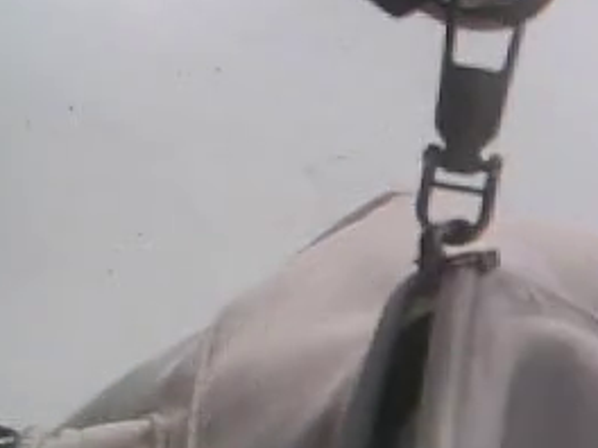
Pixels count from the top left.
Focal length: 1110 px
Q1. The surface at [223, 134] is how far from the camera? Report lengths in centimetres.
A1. It's roughly 45.5 centimetres from the lens.

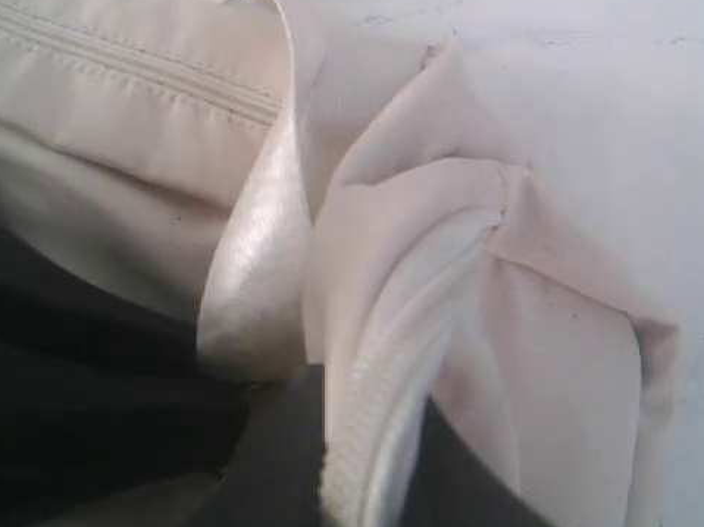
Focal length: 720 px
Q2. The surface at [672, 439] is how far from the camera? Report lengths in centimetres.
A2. It's roughly 26.0 centimetres from the lens.

